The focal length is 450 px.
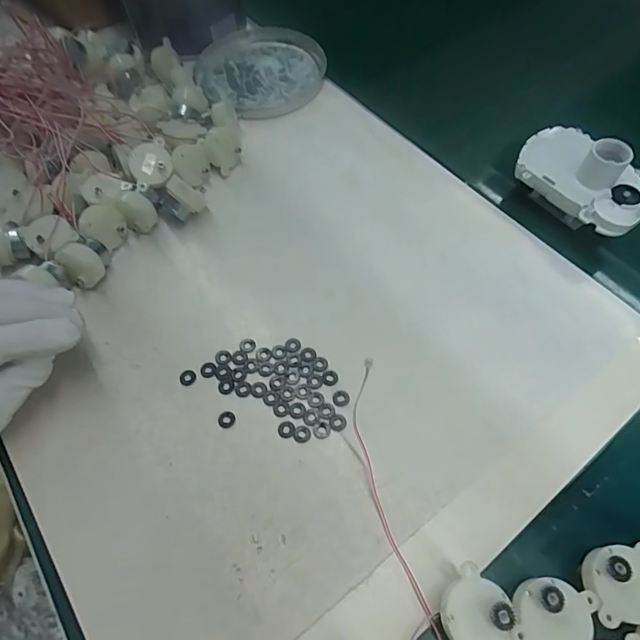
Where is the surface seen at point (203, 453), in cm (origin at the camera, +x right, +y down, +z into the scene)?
(-7.1, 8.1, 27.2)

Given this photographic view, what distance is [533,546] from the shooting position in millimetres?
243

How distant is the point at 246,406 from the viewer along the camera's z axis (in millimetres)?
287

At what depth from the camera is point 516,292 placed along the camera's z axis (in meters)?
0.32

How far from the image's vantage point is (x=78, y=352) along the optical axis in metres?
0.30

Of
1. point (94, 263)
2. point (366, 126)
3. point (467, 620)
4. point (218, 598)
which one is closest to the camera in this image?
point (467, 620)

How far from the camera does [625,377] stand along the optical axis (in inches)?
11.27

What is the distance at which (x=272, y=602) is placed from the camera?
232mm

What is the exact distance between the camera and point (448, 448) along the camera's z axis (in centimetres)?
27.1

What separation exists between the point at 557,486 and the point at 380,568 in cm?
11.2

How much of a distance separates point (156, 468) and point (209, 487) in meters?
0.04

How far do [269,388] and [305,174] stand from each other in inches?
7.87

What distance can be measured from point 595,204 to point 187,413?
0.32 m

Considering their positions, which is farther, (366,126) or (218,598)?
(366,126)

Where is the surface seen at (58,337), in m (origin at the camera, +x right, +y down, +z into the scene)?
(-0.151, 0.010, 0.258)

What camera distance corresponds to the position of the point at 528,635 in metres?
0.20

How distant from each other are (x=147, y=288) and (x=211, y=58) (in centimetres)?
27.4

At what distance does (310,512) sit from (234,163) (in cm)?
28.4

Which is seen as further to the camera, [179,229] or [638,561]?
[179,229]

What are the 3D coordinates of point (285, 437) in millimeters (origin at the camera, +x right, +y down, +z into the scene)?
(-21, 73, 276)

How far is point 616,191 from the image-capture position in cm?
32.6

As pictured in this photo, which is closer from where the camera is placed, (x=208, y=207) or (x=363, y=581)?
(x=363, y=581)

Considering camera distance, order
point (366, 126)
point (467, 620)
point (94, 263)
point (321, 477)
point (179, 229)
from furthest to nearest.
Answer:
point (366, 126) > point (179, 229) > point (94, 263) > point (321, 477) > point (467, 620)
